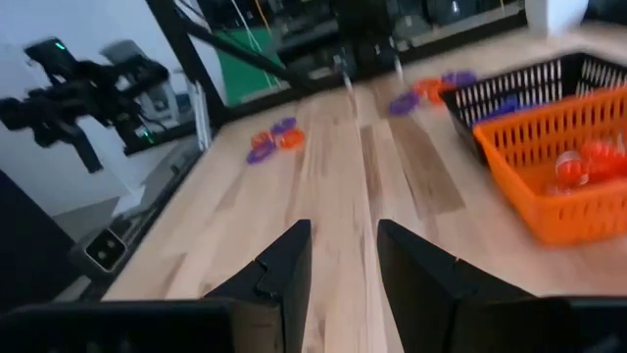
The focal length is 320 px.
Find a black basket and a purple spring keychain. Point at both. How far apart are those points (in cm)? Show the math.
Black basket: at (566, 76), depth: about 34.9 cm
Purple spring keychain: at (284, 126), depth: about 58.8 cm
Difference across the image: about 33.7 cm
Depth difference = 58.8 - 34.9 = 23.9 cm
Straight-line distance = sqrt(difference across the image^2 + depth difference^2) = sqrt(33.7^2 + 23.9^2) = 41.3 cm
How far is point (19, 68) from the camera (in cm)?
153.5
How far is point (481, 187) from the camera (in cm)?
30.0
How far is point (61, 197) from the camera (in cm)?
189.9
